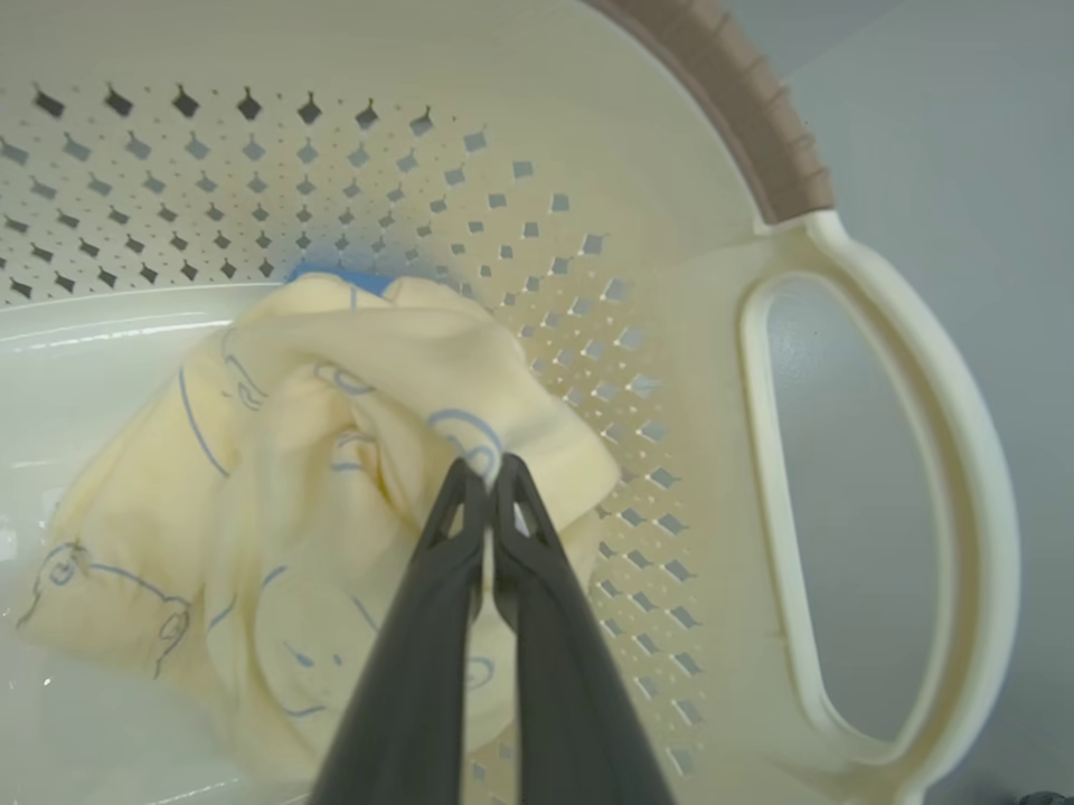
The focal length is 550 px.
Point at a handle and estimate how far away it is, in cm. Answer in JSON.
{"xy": [977, 607], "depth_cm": 9.0}
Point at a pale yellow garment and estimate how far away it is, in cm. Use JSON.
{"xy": [147, 607], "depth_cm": 18.2}
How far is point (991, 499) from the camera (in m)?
0.088
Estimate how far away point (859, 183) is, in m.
0.330
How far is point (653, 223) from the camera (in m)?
0.122
